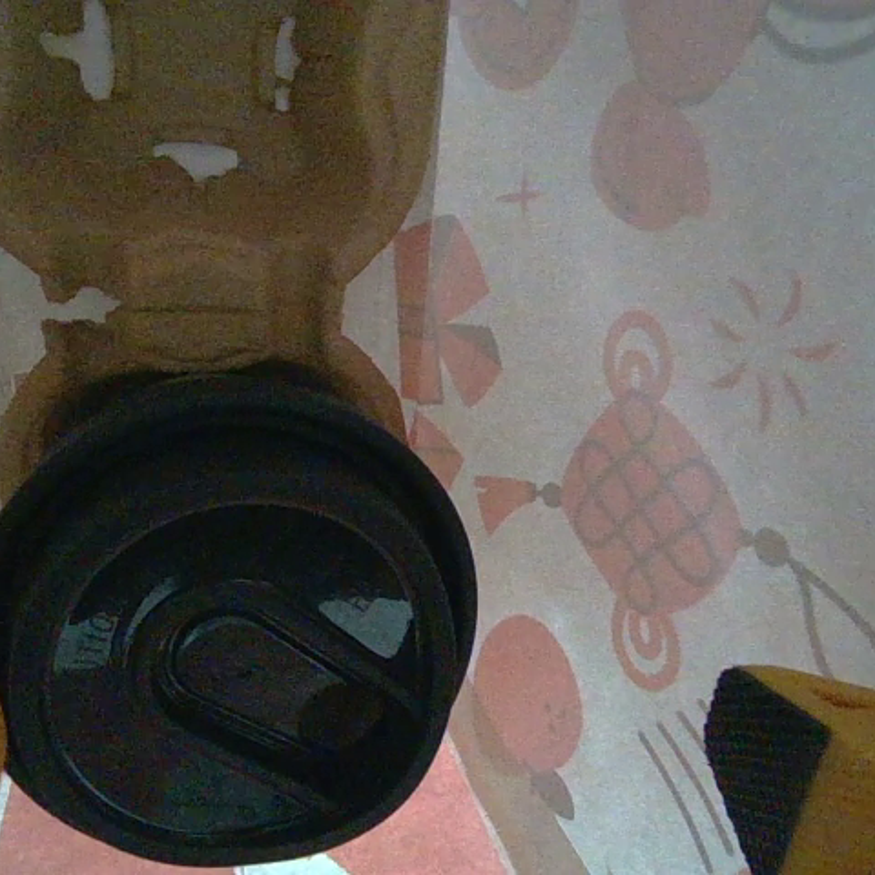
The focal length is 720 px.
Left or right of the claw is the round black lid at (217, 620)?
left

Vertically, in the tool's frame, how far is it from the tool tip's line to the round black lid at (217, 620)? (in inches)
up 0.5 inches

